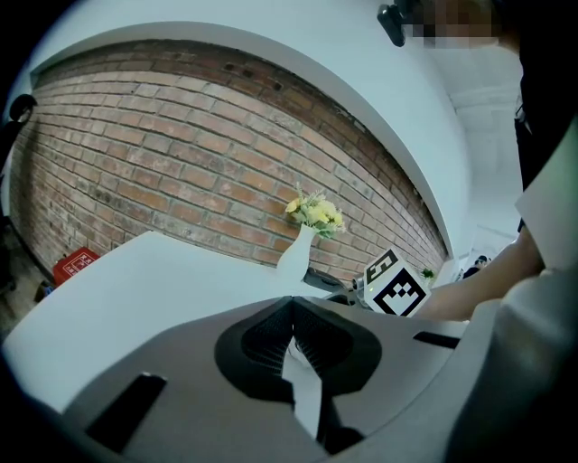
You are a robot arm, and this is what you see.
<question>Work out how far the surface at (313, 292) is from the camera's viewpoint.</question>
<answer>Approximately 44.4 cm.</answer>
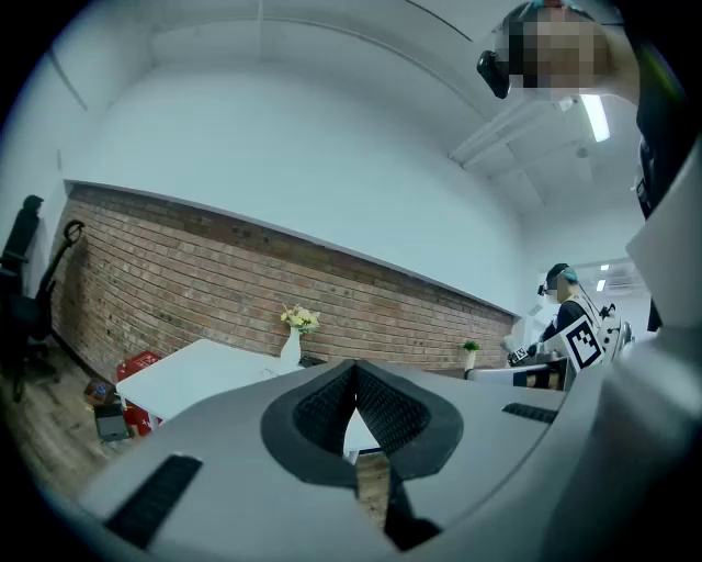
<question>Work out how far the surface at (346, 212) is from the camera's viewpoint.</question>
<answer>Approximately 87.5 cm.</answer>
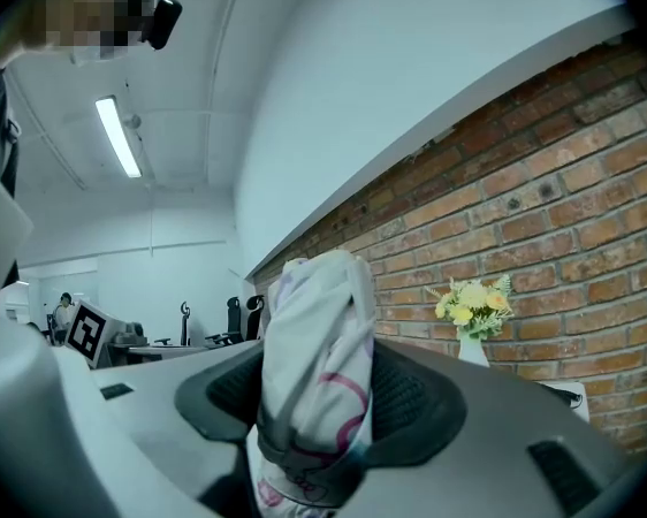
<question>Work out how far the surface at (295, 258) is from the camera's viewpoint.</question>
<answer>Approximately 120.7 cm.</answer>
